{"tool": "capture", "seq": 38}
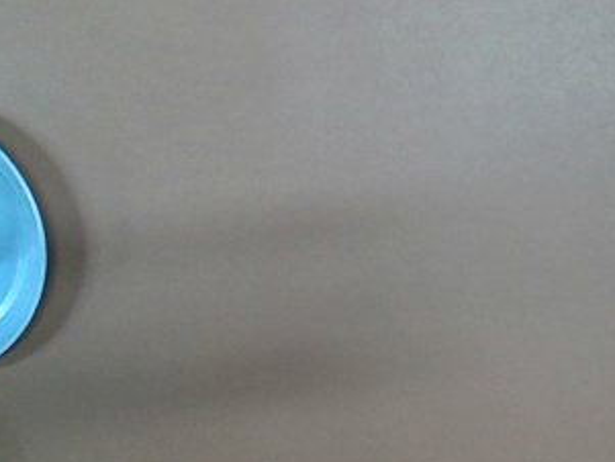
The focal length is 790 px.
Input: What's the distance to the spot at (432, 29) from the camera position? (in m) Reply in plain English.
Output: Roughly 0.542 m from the viewpoint.
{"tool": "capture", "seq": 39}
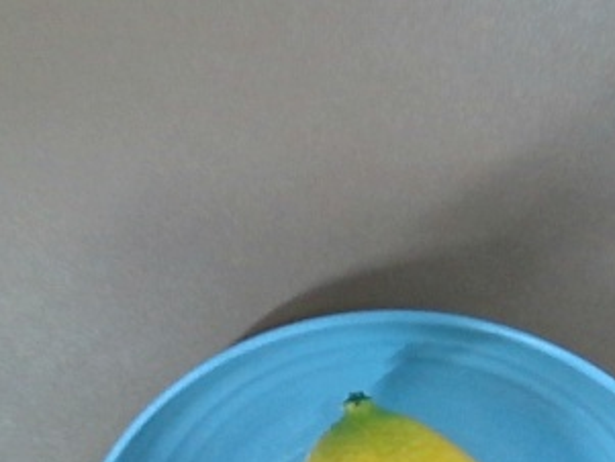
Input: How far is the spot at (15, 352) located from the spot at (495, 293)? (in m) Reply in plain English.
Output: ~0.151 m
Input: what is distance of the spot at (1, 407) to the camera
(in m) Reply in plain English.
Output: 0.264 m or so.
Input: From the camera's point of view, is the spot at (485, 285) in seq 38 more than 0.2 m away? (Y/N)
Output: Y.
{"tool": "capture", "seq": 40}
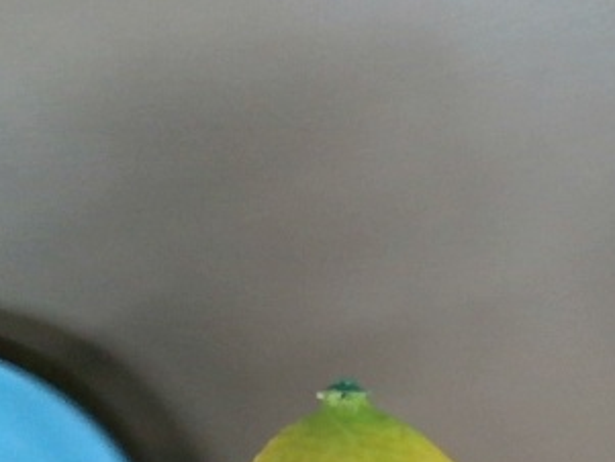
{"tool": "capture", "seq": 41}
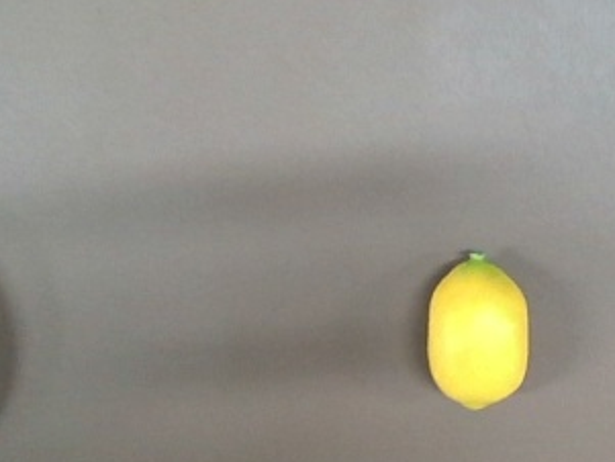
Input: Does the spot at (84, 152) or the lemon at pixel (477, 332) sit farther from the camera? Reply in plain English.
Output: I'd go with the spot at (84, 152).
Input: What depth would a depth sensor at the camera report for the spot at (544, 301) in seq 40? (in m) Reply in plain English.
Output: Its depth is about 0.308 m.
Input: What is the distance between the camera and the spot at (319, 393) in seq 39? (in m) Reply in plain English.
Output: Roughly 0.232 m from the viewpoint.
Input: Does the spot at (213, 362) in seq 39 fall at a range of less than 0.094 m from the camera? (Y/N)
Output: N.
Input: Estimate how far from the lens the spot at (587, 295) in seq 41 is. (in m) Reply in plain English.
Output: 0.471 m from the camera.
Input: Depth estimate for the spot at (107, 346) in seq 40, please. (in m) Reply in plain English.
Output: 0.336 m or so.
